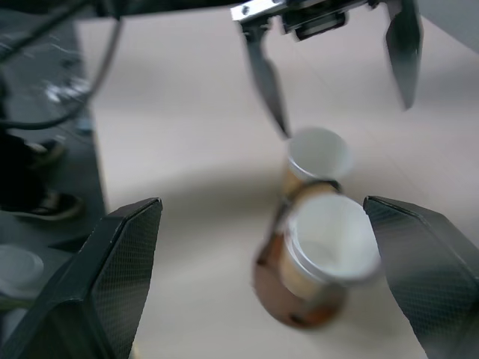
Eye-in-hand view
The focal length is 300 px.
(1) Tell me the width of the cup located at x=319, y=155 in the real world. No need to be exact. Write numbers in words.
Solution: Sixty-nine millimetres.
